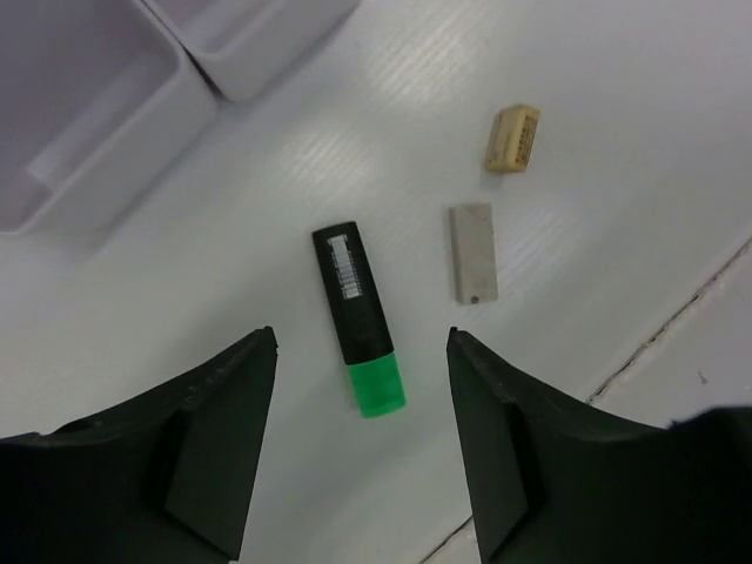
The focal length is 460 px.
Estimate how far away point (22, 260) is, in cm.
22.5
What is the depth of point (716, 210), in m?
0.274
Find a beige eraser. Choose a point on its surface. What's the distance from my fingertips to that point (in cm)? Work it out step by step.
Where the fingertips would meet: pixel (359, 340), depth ≈ 14.9 cm
Beige eraser: pixel (514, 139), depth ≈ 23.2 cm
Ahead = object depth - fingertip depth = 23.2 - 14.9 = 8.3 cm
Right of the fingertips ≈ 7.4 cm
Down from the fingertips ≈ -9.1 cm
Total distance = √(ahead² + right² + down²) = √(8.3² + 7.4² + (-9.1)²) = 14.4 cm
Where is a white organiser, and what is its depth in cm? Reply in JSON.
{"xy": [118, 165], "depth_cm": 18.0}
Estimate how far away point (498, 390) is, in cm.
9.1
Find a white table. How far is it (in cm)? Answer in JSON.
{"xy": [611, 106], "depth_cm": 25.8}
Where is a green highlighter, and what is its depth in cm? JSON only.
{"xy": [358, 323], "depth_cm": 24.0}
